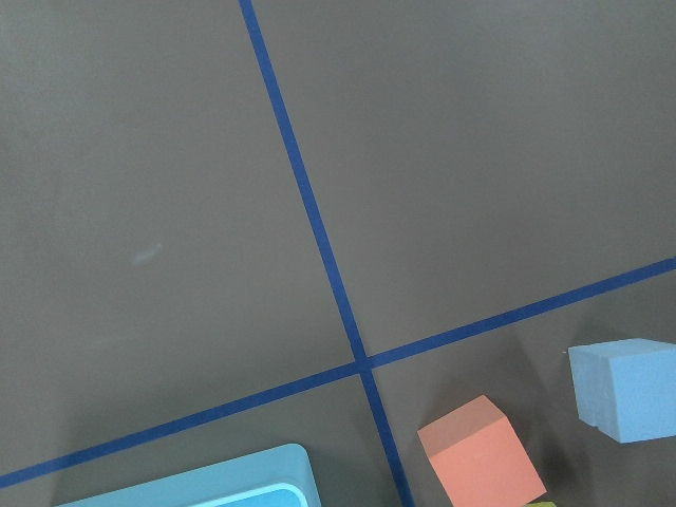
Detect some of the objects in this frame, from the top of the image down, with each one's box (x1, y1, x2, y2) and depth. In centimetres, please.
light blue cube: [568, 338, 676, 443]; 33.3 cm
orange cube: [418, 395, 546, 507]; 33.3 cm
light blue cube: [60, 444, 320, 507]; 32.6 cm

